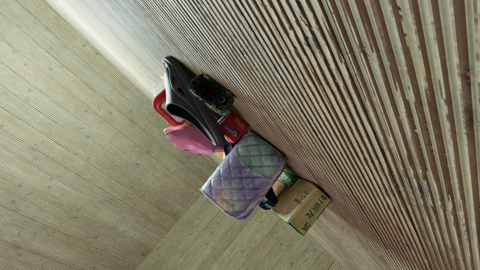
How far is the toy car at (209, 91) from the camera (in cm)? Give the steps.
Edges: (192, 78), (230, 107)
True size ≈ 9.7 cm
Apparent size = √((230 − 192)² + (107 − 78)²) = 48 px
Focal length ≈ 340 px
Depth = focal length × true size ÷ apparent size = 340 × 9.7 ÷ 48 = 68.7 cm
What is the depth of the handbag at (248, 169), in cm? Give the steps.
Edges: (271, 145), (220, 210)
True size ≈ 19.8 cm
Apparent size = √((271 − 220)² + (210 − 145)²) = 83 px
Depth = focal length × true size ÷ apparent size = 340 × 19.8 ÷ 83 = 81.1 cm
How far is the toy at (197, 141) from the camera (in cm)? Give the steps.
Edges: (163, 131), (223, 149)
True size ≈ 17.7 cm
Apparent size = √((223 − 163)² + (149 − 131)²) = 63 px
Depth = focal length × true size ÷ apparent size = 340 × 17.7 ÷ 63 = 95.5 cm
